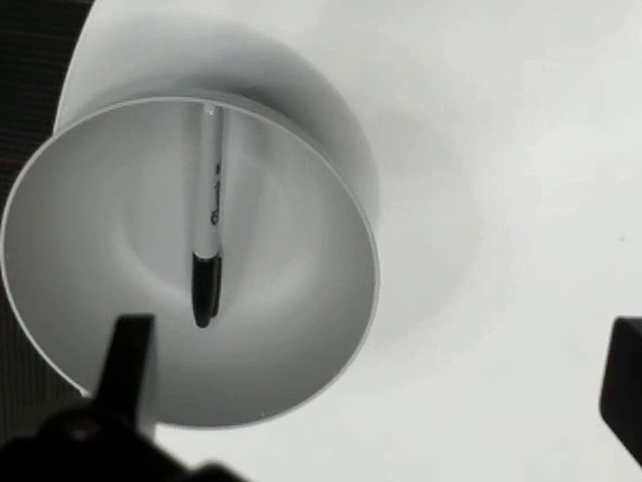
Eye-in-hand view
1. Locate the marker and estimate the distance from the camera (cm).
(209, 194), 39 cm
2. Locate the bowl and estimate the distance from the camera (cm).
(272, 358), 43 cm
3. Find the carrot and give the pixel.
I can't see the carrot here.
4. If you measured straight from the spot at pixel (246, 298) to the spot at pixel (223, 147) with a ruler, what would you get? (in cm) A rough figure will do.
Straight line: 9 cm.
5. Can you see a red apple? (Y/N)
N
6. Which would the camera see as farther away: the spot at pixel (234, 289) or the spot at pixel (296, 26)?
I think the spot at pixel (234, 289).
